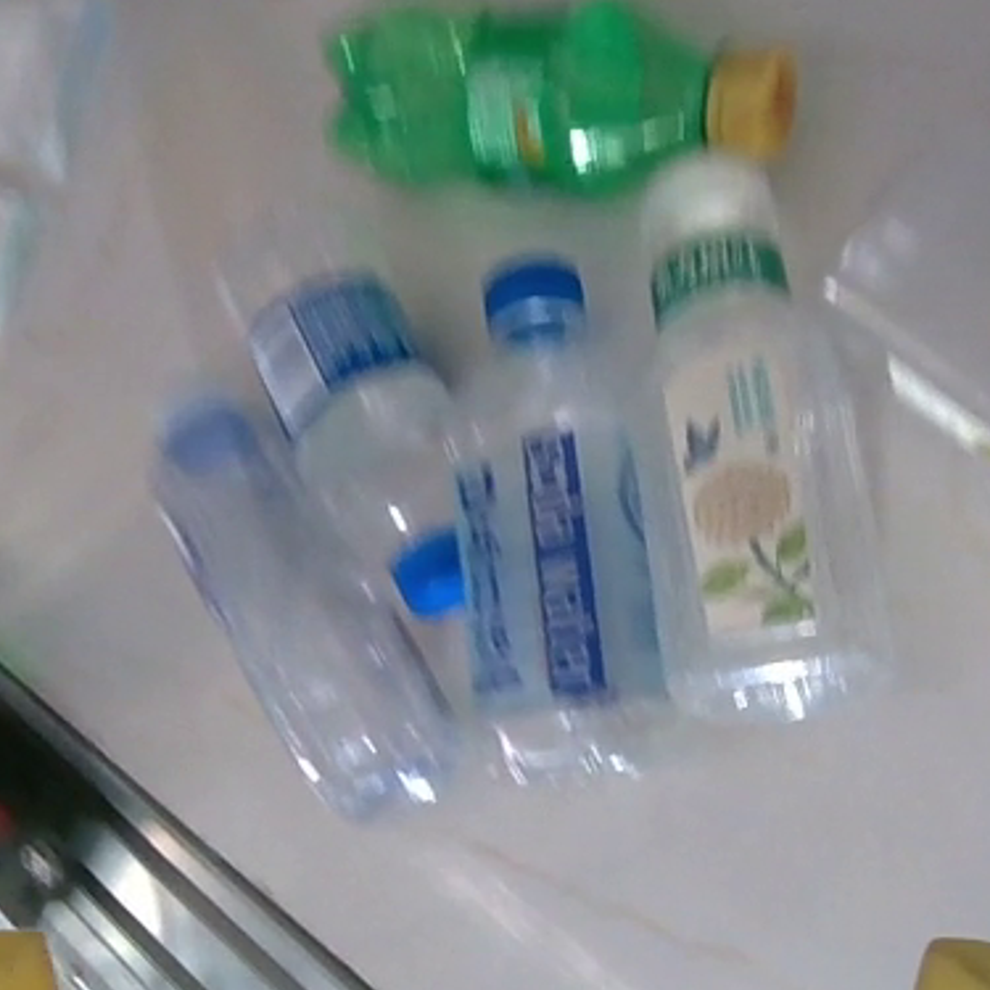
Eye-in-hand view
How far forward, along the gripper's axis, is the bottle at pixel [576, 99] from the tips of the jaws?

0.275 m

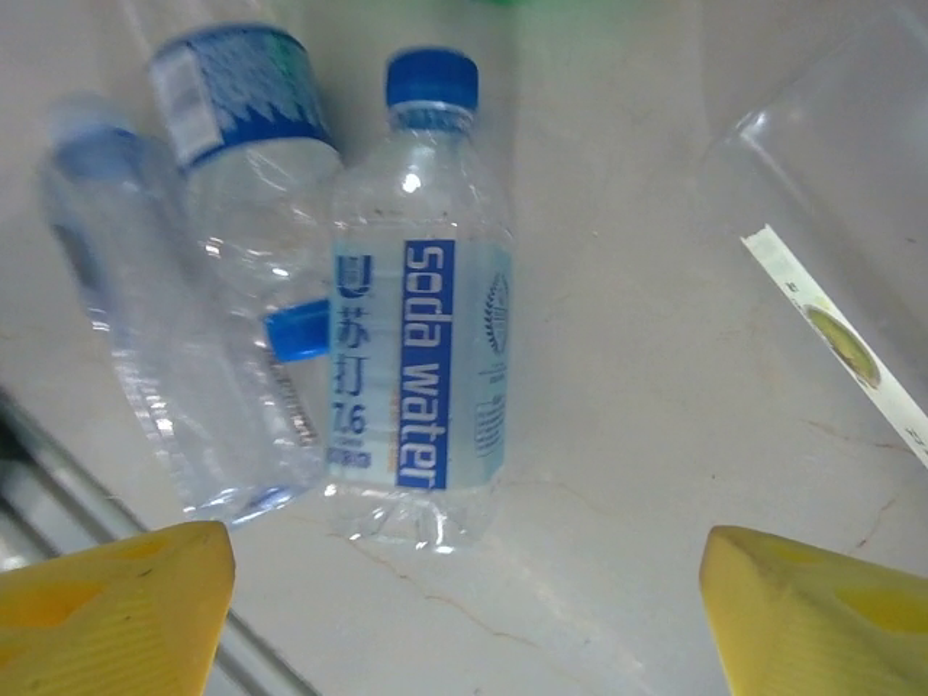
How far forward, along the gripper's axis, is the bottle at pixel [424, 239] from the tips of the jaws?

0.099 m

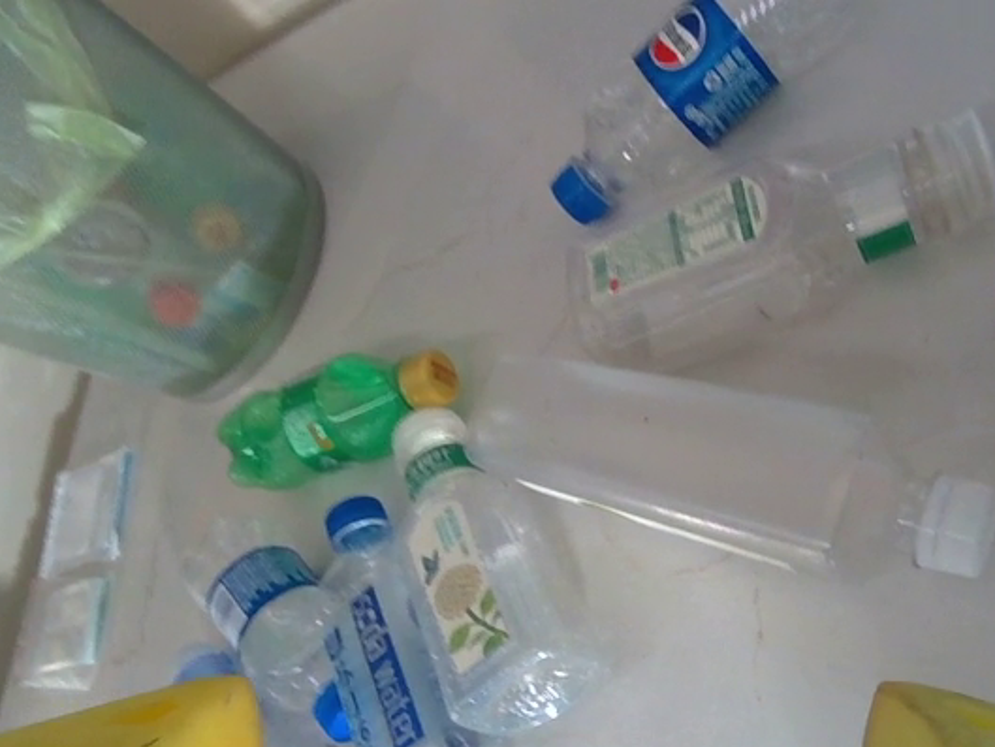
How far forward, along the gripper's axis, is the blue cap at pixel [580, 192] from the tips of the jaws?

0.319 m

